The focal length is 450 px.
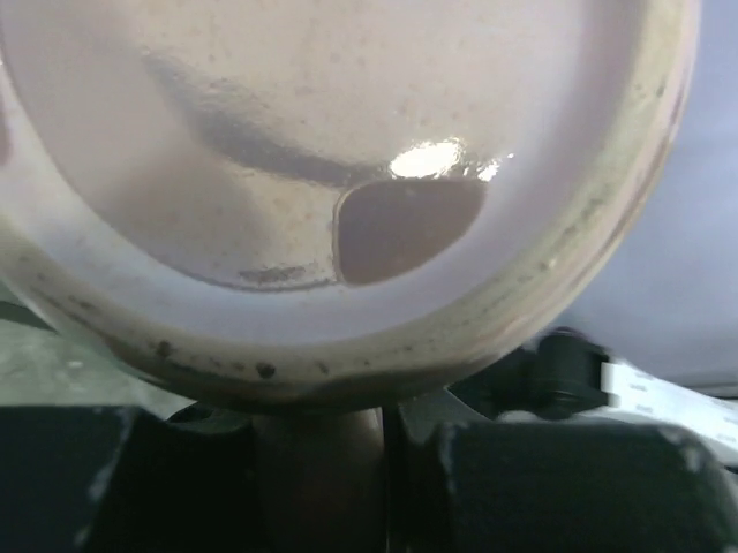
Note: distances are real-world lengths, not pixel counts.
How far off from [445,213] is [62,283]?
0.056 meters

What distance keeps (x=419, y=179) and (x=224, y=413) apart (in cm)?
5.0

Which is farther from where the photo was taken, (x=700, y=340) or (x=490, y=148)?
(x=700, y=340)

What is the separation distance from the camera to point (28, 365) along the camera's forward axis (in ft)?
0.987

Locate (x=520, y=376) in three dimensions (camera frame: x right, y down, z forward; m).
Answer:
(0.175, 0.111, 0.515)

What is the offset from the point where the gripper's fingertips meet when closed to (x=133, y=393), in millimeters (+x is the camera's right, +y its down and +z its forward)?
(-169, 68, 186)

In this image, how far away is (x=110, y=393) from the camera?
12.82 inches

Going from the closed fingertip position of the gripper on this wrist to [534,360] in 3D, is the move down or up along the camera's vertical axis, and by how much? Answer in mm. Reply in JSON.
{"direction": "down", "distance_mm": 71}

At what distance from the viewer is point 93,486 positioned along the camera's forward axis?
0.100 feet

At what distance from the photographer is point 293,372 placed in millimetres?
62

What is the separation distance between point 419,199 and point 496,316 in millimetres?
20

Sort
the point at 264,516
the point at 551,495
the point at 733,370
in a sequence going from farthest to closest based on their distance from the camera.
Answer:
the point at 733,370, the point at 264,516, the point at 551,495

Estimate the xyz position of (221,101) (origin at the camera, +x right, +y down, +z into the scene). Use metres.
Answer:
(-0.021, -0.026, 0.066)

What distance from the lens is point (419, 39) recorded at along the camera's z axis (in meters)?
0.065

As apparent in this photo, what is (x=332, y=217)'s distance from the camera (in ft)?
0.220

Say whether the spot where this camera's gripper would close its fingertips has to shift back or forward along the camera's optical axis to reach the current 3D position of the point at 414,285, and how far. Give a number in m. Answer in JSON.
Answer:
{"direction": "back", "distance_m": 0.084}

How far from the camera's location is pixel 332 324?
0.064 meters

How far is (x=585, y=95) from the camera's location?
65 mm

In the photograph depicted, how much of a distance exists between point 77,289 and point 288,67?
4.4 centimetres

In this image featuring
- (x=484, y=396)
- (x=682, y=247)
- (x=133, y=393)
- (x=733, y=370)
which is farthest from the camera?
(x=733, y=370)

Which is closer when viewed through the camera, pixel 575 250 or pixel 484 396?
pixel 575 250

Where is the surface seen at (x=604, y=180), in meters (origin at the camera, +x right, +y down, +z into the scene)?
(0.034, -0.014, 0.063)

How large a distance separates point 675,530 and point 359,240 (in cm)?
4.9

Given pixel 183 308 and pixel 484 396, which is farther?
pixel 484 396

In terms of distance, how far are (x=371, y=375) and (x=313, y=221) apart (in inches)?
0.94

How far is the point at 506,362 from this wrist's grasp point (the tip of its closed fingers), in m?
0.434

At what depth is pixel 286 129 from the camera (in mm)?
66
